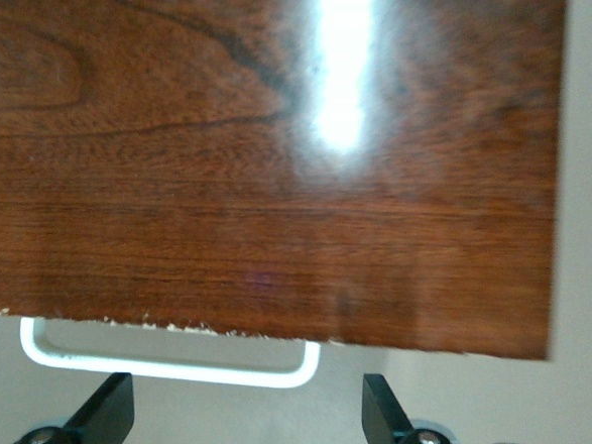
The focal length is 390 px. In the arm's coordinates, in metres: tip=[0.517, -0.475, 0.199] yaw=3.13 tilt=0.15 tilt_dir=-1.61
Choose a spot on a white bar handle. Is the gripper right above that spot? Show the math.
White bar handle: pixel (39, 348)
Where the gripper would land: (256, 351)
Gap right in the picture: about -0.119 m
Gap up in the picture: about 0.011 m
Picture right, in the arm's axes = (cos(yaw), sin(yaw)) = (cos(3.13), sin(3.13)) = (-1.000, 0.012)
Picture up, in the arm's axes = (-sin(yaw), cos(yaw)) = (-0.012, -1.000)
Move = gap right * picture right + gap up * picture up = -0.119 * (-1.000, 0.012) + 0.011 * (-0.012, -1.000) = (0.119, -0.012) m
New position = tip + move = (0.517, -0.475) + (0.119, -0.012) = (0.636, -0.487) m
Length of the move = sqrt(0.119^2 + (-0.012)^2) = 0.120 m
Lined up (within 0.02 m)? 0.120 >= 0.02, so no
